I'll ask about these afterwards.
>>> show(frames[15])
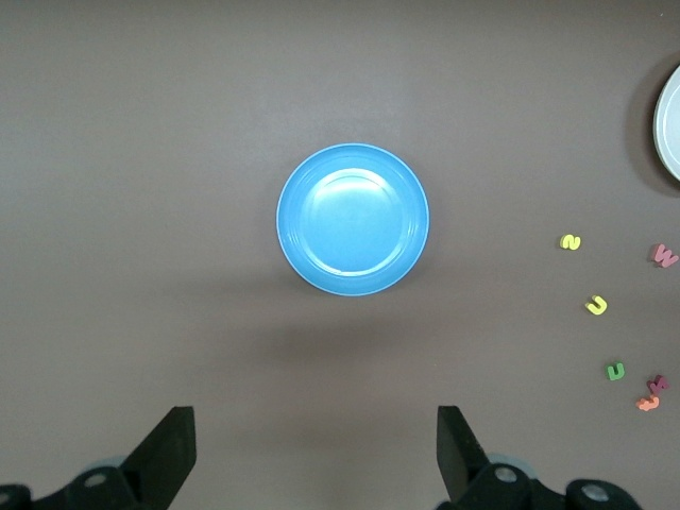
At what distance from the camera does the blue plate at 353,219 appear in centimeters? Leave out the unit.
54.8
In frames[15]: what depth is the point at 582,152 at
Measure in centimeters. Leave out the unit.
55.6
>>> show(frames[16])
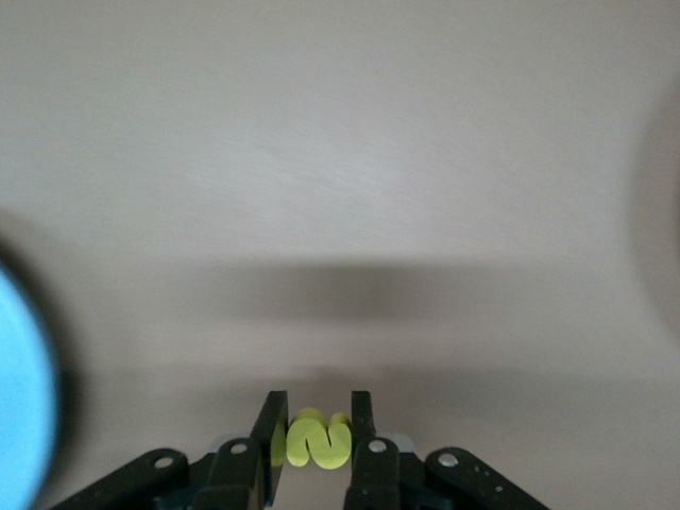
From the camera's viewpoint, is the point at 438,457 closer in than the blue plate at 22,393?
Yep
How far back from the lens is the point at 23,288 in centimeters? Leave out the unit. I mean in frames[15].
54.7
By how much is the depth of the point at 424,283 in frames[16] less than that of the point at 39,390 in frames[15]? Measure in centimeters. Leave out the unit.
35.9
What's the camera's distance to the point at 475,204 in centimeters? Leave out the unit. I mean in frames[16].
20.8
